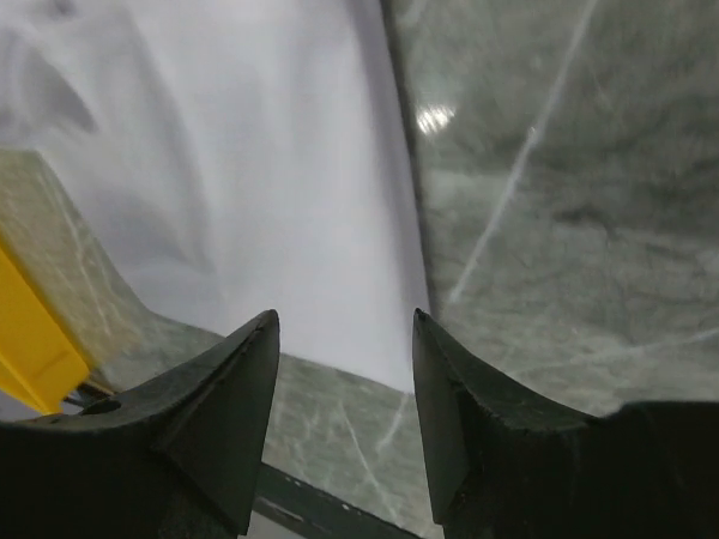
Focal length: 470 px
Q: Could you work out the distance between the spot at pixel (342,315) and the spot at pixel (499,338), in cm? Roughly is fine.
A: About 8 centimetres.
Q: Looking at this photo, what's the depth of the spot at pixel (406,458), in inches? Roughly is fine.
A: It's 12 inches away.
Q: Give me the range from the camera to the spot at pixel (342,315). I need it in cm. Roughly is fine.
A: Maybe 23 centimetres.
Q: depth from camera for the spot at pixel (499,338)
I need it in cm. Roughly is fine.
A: Approximately 21 centimetres.
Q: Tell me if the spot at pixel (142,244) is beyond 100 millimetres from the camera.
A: yes
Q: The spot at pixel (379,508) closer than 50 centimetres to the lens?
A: yes
